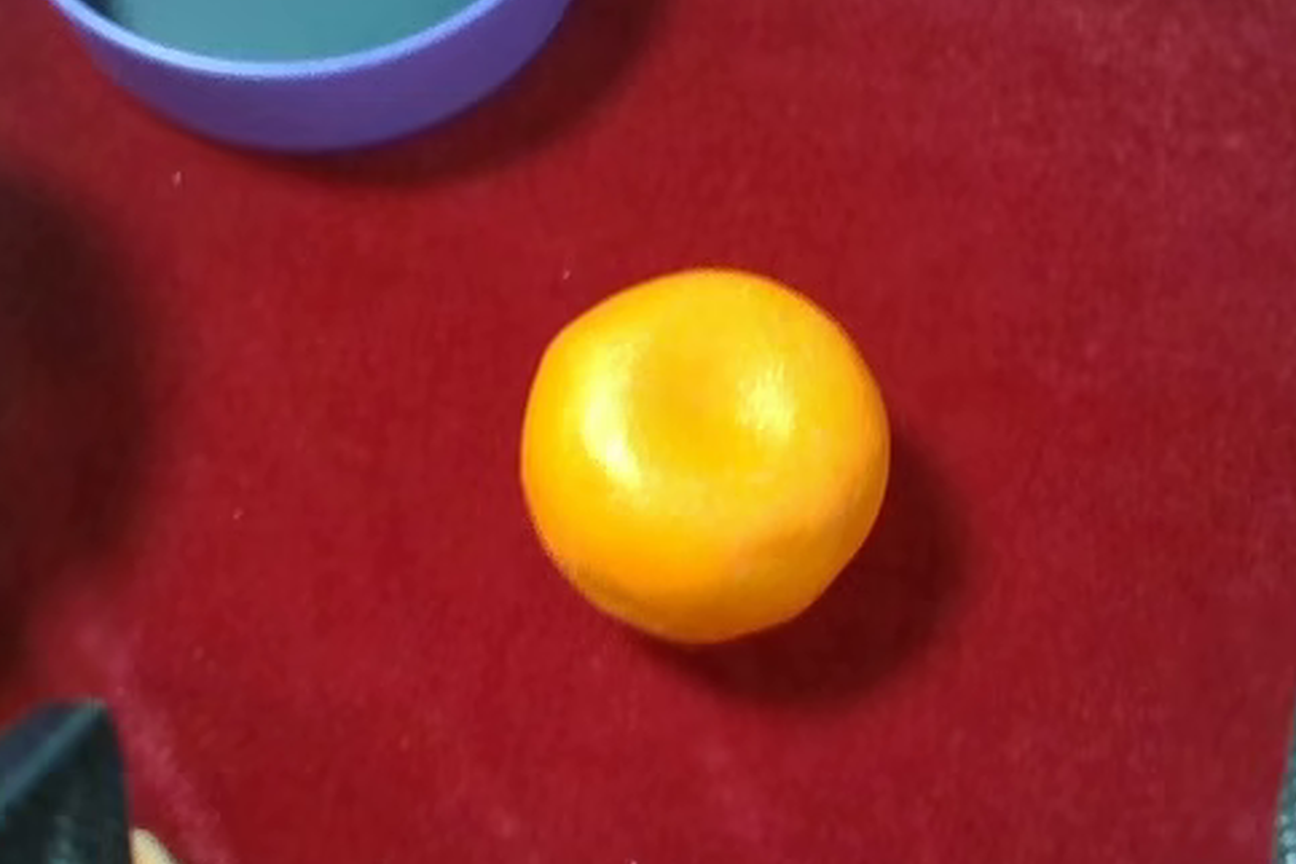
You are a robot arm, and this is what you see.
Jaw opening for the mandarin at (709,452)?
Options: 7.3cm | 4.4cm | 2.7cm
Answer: 7.3cm
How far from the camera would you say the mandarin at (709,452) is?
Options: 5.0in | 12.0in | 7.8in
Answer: 12.0in
